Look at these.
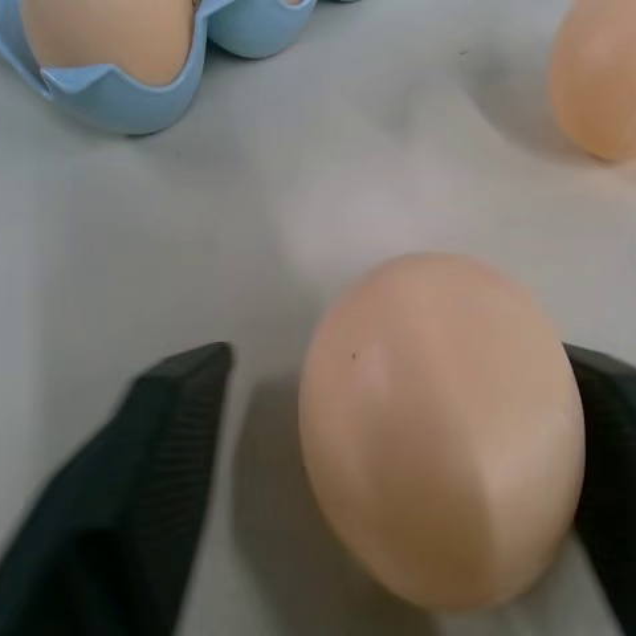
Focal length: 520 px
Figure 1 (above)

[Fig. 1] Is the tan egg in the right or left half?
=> Right
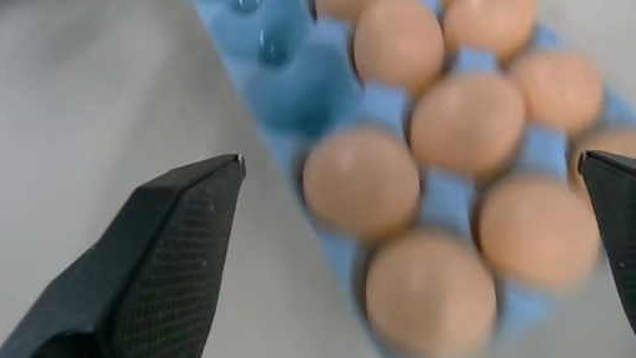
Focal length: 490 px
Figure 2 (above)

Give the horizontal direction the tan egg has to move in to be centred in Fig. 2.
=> Left
